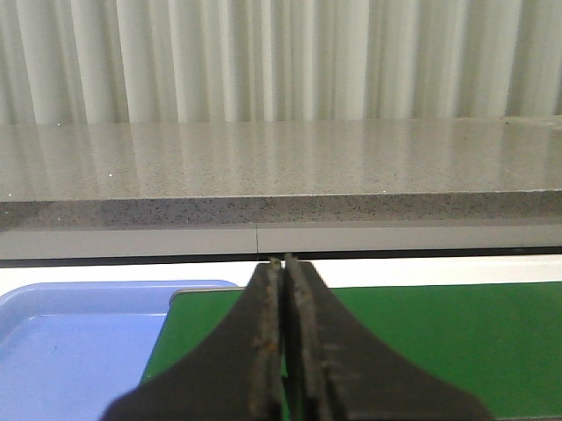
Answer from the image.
Question: What's the depth to the surface at (258, 221)? [inches]
Answer: 22.9 inches.

Question: Depth-wise, the surface at (502, 88) or the surface at (266, 322): which comes first?
Answer: The surface at (266, 322).

Question: Of the surface at (113, 114) and the surface at (545, 346), which has the smaller depth?
Answer: The surface at (545, 346).

Question: Can you tell me which is farther away, the surface at (339, 308) or the surface at (405, 111)?
Answer: The surface at (405, 111).

Question: What's the 3D distance the surface at (405, 111) to the surface at (502, 88)? [inches]
Answer: 9.5 inches.

